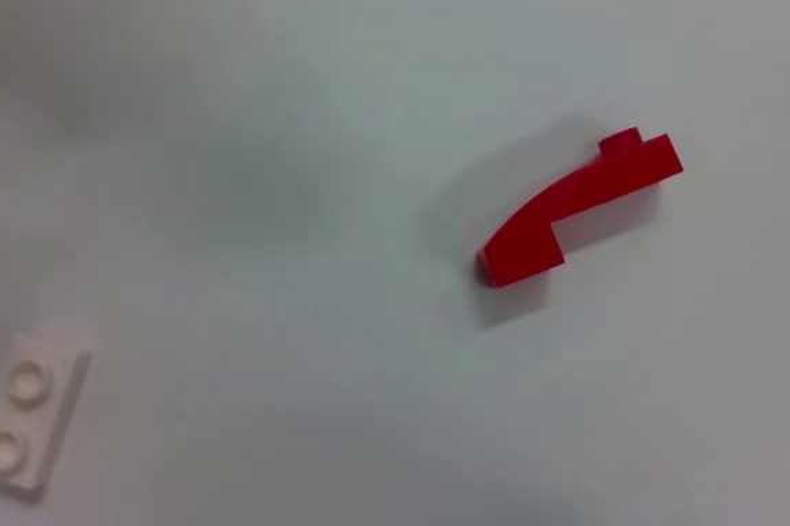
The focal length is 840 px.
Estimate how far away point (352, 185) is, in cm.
19.7
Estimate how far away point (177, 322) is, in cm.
19.5
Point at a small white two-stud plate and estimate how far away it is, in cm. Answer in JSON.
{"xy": [25, 424], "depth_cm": 18.7}
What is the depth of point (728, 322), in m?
0.192
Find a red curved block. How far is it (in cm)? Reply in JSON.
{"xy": [576, 209], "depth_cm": 18.4}
